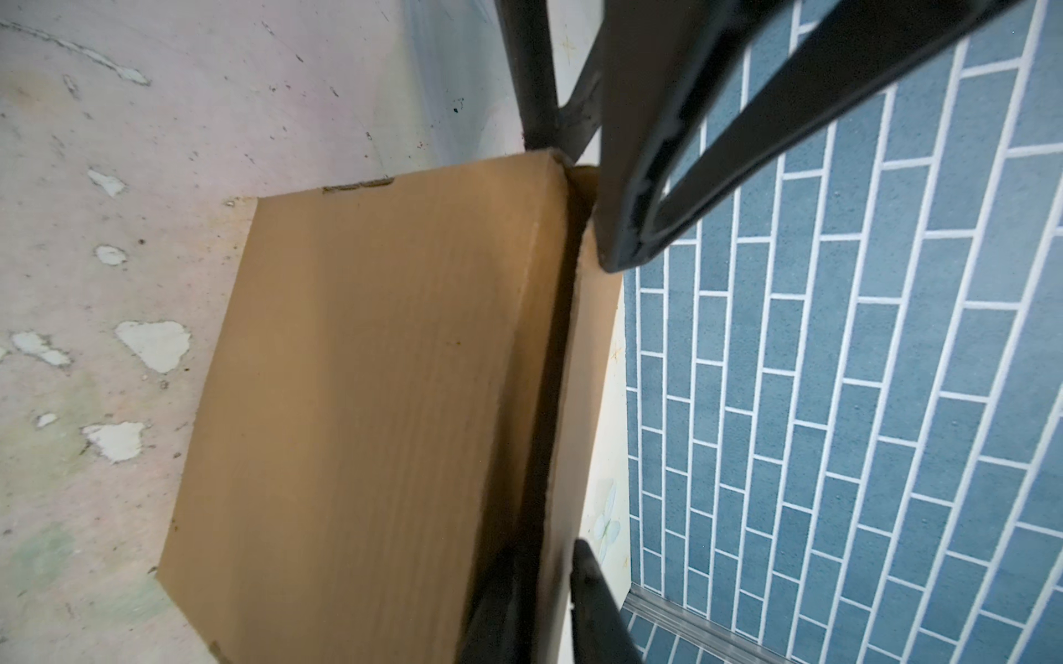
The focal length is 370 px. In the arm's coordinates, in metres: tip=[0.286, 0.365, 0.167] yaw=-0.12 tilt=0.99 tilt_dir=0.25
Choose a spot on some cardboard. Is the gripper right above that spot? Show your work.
Cardboard: pixel (407, 374)
Spot straight below the gripper: (536, 561)
Error right in the picture ≈ -0.013 m
Error up in the picture ≈ 0.044 m
Picture right, in the arm's axes = (cos(yaw), sin(yaw)) = (cos(-0.12), sin(-0.12)) = (0.993, -0.120)
Picture up, in the arm's axes = (-sin(yaw), cos(yaw)) = (0.120, 0.993)
Move = error right × picture right + error up × picture up = -0.013 × (0.993, -0.120) + 0.044 × (0.120, 0.993) = (-0.008, 0.045) m
Target = tip + move = (0.286, 0.365) + (-0.008, 0.045) = (0.278, 0.410) m
Distance to move = √((-0.008)² + 0.045²) = 0.046 m
Lined up (within 0.02 m)? 0.046 ≥ 0.02, so no
